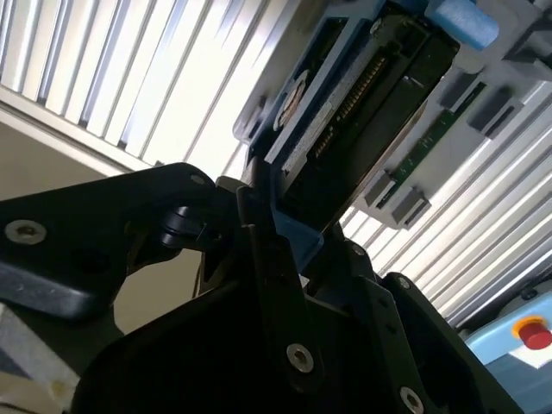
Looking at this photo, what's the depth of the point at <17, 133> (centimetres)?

I'd estimate 33.8 centimetres.

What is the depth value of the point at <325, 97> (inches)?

Around 5.2 inches.

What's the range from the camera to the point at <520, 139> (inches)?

Close to 12.7 inches.

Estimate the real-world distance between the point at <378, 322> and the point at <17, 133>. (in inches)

I'd say 15.5 inches.

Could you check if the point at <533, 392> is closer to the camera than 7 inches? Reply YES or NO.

NO

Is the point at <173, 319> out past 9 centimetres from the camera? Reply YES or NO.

NO

